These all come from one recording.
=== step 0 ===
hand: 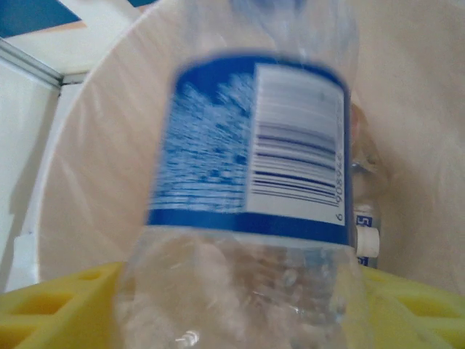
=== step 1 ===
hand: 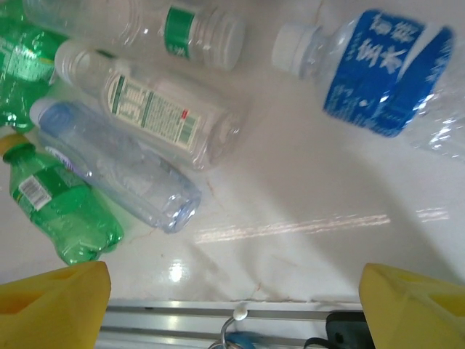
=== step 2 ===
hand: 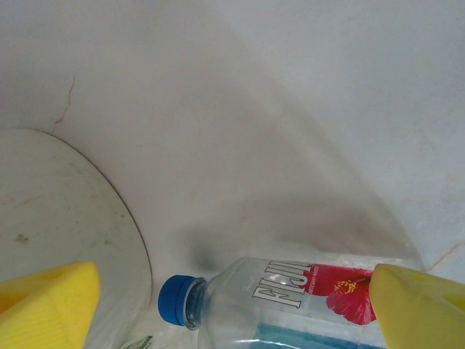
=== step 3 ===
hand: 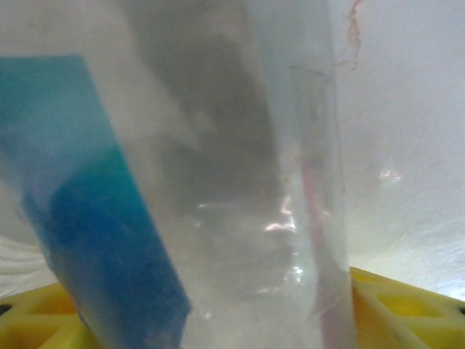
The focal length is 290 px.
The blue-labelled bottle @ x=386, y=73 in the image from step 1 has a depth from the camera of 140 mm.
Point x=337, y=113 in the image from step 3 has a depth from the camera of 81 mm.
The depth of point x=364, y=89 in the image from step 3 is 77 mm.
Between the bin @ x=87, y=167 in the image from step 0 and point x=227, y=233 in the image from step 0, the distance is 167 mm.
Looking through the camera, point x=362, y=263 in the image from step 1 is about 229 mm away.
